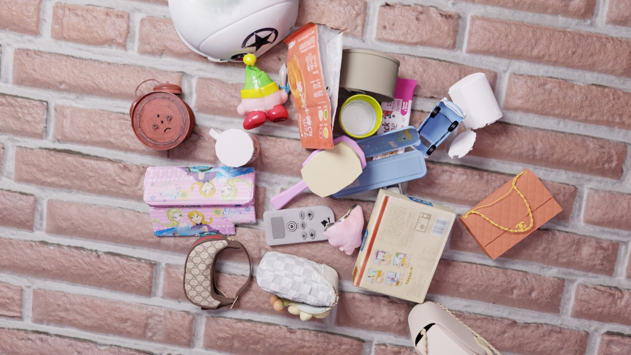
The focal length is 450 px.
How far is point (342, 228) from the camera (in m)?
0.924
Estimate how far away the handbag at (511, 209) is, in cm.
93.9
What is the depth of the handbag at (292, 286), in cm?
93.6
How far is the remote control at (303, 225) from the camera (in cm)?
96.9
